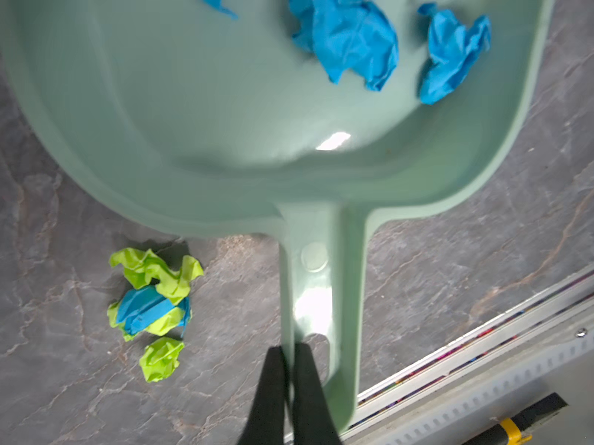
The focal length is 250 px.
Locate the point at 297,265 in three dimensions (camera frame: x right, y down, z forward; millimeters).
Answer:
(0, 13, 83)

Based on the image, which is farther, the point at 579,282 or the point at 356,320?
the point at 579,282

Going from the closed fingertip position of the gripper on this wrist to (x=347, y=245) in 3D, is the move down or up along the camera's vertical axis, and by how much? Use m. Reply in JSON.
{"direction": "up", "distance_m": 0.043}

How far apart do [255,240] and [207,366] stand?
94 mm

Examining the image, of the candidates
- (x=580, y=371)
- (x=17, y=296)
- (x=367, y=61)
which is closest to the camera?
(x=367, y=61)

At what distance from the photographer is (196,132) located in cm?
8.9

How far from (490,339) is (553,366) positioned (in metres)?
0.107

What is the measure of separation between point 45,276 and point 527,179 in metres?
0.248

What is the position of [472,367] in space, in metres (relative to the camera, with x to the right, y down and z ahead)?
(0.160, 0.124, 0.241)

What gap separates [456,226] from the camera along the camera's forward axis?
5.85 inches

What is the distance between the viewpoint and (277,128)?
0.096 meters

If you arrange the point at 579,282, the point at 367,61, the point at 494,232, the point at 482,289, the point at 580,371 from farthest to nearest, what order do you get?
1. the point at 580,371
2. the point at 579,282
3. the point at 482,289
4. the point at 494,232
5. the point at 367,61

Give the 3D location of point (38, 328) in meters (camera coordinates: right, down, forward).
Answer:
(-0.132, 0.051, 0.121)

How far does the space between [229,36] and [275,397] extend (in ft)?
0.349

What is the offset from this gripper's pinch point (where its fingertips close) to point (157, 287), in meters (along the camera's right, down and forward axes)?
(-0.058, -0.022, 0.019)

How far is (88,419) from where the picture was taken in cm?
16.0

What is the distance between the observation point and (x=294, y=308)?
0.086 meters

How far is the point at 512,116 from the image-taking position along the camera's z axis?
88 mm

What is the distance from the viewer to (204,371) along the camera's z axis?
16.2 centimetres

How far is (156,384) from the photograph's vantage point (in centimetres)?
15.8

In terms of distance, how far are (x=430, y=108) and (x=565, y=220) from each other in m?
0.135

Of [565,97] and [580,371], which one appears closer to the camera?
[565,97]

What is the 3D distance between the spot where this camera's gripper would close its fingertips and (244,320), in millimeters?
59

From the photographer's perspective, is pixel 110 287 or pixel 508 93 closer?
pixel 508 93

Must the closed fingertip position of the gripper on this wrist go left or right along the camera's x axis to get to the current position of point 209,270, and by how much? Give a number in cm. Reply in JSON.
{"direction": "left", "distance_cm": 3.9}

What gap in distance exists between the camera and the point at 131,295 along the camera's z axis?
0.369ft

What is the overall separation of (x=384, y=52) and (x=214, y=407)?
223 mm
